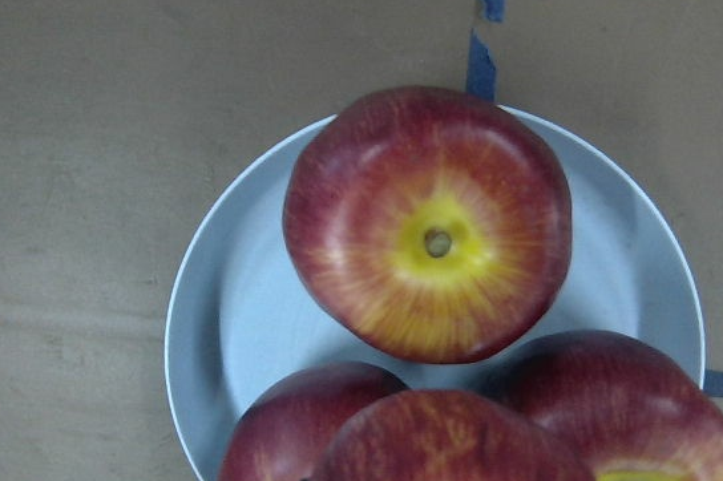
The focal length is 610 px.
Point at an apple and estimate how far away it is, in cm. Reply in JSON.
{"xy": [428, 209], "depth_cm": 14.4}
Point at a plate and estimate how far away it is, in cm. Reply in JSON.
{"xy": [245, 323], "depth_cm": 22.4}
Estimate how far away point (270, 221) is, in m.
0.21
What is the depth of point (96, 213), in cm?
22.4
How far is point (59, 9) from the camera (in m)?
0.21
